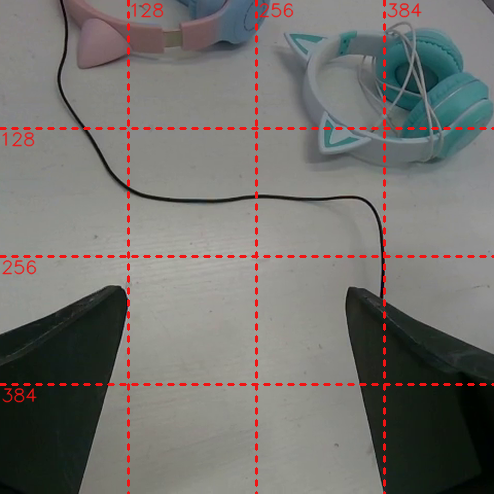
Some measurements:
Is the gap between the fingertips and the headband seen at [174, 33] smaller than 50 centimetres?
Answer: yes
